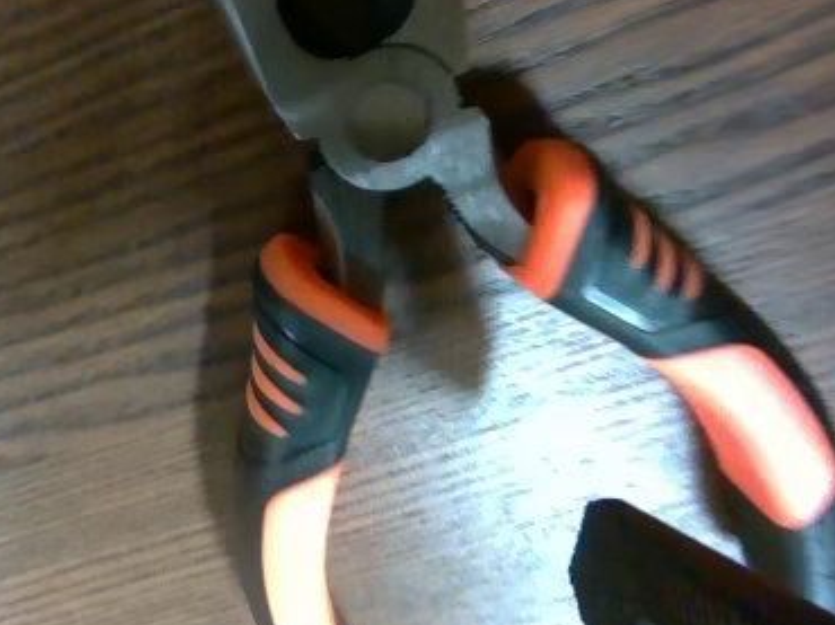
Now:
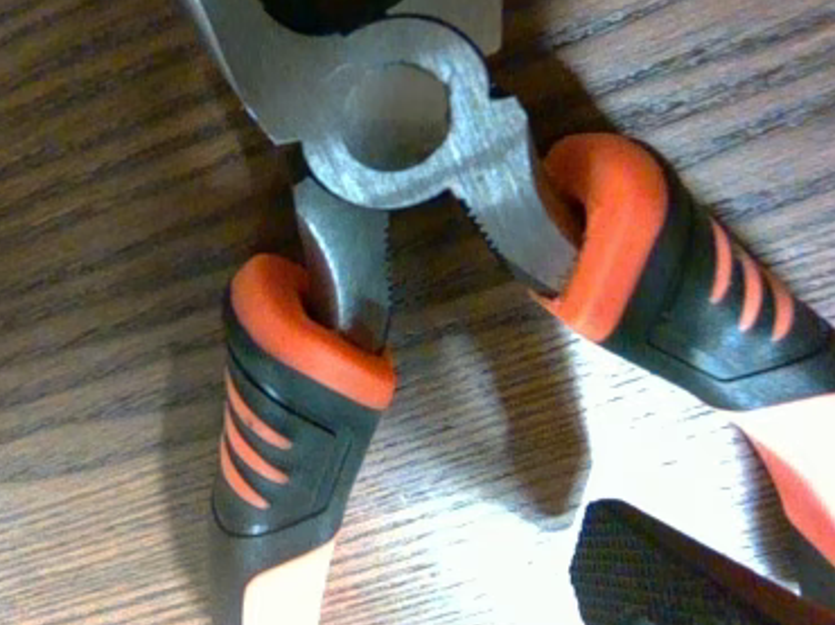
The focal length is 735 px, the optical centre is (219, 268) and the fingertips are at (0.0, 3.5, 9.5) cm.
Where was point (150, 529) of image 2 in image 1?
[183, 473]
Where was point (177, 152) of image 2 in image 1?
[220, 151]
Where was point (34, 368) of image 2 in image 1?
[95, 328]
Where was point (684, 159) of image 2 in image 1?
[620, 162]
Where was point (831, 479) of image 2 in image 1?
[742, 418]
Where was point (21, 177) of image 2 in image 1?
[94, 169]
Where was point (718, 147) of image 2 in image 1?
[648, 153]
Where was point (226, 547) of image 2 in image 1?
[248, 476]
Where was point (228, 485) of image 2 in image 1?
[252, 418]
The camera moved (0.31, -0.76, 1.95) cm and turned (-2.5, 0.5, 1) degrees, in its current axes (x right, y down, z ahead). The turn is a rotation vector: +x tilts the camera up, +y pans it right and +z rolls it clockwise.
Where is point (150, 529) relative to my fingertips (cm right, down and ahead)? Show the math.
In image 1: (183, 473)
Lens distortion: small
Without the rotation = (183, 473) rotated by (2.5, -0.5, -1) degrees = (180, 440)
Shift in y = 440 − 529 = -89 px
Pixels from centre = 440 − 268 = 172 px
Depth = (focal length × move down − pixels from centre × move ahead) ÷ shift = (735 × (-0.76) − 172 × 1.95) ÷ (-89) = (-558.6 − 335.4) ÷ (-89) = -894 ÷ (-89) = 10.0 cm
Right of the camera = (x − centre x) × depth ÷ focal length = (150 − 219) × 10.0 ÷ 735 = -0.9 cm
Down from the camera = (y − centre y) × depth ÷ focal length = (529 − 268) × 10.0 ÷ 735 = 3.6 cm
Offset = (right, down, depth) − fingertips = (-0.9, 3.6, 10.0) − (0.0, 3.5, 9.5) = (-0.9, 0.1, 0.5) cm
Between the fingers? yes
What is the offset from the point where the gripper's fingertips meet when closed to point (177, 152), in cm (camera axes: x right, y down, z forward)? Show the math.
In image 1: (220, 151)
Lens distortion: small
Without the rotation = (220, 151) rotated by (2.5, -0.5, -1) degrees = (211, 118)
Shift in x = 211 − 177 = 34 px
Pixels from centre = 211 − 219 = -8 px
Depth = (focal length × move right − pixels from centre × move ahead) ÷ shift = (735 × 0.31 − (-8) × 1.95) ÷ 34 = (227.85 − (-15.6)) ÷ 34 = 243.45 ÷ 34 = 7.2 cm
Right of the camera = (x − centre x) × depth ÷ focal length = (177 − 219) × 7.2 ÷ 735 = -0.4 cm
Down from the camera = (y − centre y) × depth ÷ focal length = (152 − 268) × 7.2 ÷ 735 = -1.1 cm
Offset = (right, down, depth) − fingertips = (-0.4, -1.1, 7.2) − (0.0, 3.5, 9.5) = (-0.4, -4.6, -2.3) cm
Between the fingers? no
